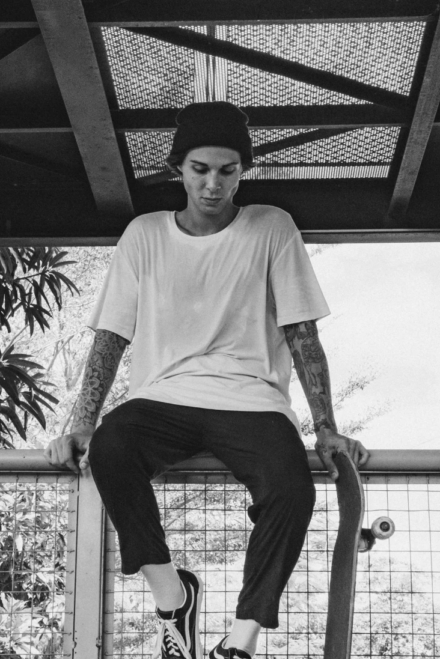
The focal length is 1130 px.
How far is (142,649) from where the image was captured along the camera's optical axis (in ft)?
9.89

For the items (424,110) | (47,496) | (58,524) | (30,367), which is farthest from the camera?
(30,367)

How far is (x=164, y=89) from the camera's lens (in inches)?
167

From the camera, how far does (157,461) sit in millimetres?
2980

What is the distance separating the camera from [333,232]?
4.72 m

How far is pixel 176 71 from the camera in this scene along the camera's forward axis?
4181mm

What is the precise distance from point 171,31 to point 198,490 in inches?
66.6

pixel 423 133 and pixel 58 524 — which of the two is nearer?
pixel 58 524

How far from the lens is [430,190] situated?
469 centimetres

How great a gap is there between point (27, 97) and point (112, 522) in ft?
6.75

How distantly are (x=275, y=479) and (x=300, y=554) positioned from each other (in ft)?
1.52

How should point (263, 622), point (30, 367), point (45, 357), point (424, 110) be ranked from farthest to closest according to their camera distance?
point (45, 357) > point (30, 367) > point (424, 110) > point (263, 622)

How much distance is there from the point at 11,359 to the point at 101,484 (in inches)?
216

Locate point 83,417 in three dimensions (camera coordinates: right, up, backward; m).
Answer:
(-0.39, -0.25, -3.20)

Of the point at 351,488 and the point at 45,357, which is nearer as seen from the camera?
the point at 351,488

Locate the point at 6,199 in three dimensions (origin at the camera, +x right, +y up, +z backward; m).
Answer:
(-0.91, 0.55, -4.80)

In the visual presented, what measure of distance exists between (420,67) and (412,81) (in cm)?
13

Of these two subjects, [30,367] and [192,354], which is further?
[30,367]

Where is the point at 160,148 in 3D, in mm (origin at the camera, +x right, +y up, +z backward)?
(-236, 713, -4474)

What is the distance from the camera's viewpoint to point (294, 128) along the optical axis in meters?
4.43

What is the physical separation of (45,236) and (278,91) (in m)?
1.14

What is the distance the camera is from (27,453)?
3.10 metres

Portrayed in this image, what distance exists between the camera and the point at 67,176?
471 centimetres
